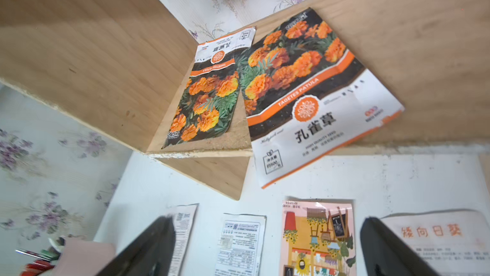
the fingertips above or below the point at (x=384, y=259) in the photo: Above
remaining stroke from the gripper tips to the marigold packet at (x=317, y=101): 10.0cm
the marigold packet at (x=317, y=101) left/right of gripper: Right
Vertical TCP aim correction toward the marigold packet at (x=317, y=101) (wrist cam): Up
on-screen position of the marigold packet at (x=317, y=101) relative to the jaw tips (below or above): Above
